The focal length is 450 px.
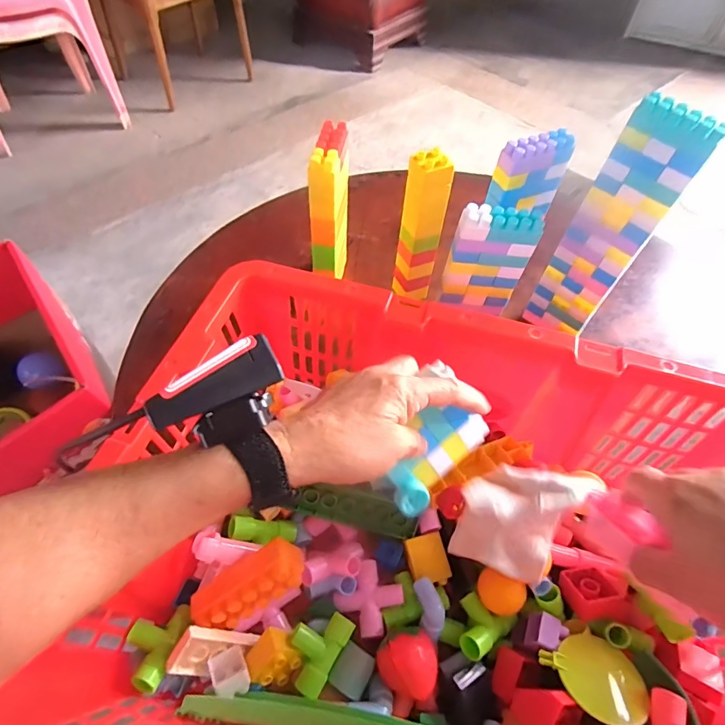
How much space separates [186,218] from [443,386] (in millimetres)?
1436

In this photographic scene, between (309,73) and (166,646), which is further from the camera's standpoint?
(309,73)

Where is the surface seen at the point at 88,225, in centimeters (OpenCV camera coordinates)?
(-84.6, -42.3, 136.5)

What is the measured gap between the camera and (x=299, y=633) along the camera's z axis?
32.8 centimetres

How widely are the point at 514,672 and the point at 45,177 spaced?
73.55 inches

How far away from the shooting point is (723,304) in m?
1.315

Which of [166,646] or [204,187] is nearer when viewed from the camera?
[166,646]

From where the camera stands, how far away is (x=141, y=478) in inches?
8.85

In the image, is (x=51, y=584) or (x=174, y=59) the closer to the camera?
(x=51, y=584)

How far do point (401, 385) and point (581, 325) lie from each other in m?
0.347

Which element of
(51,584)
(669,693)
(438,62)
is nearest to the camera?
(51,584)

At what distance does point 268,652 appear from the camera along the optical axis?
0.319m

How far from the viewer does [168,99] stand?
170.9 cm

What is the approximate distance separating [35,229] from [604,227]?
1.504 m

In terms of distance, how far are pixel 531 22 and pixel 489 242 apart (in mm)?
2558

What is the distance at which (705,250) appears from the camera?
139.7cm

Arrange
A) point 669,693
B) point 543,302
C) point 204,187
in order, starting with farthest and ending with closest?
point 204,187
point 543,302
point 669,693

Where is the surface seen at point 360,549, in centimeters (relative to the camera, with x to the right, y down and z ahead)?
(-0.2, 16.3, 38.6)

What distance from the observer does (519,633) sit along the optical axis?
1.164 ft

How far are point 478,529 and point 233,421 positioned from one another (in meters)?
0.215

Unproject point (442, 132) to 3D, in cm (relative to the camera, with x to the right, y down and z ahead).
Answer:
(31.9, -92.2, 180.7)

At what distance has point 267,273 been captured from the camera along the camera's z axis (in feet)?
1.277

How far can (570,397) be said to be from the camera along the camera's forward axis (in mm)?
379
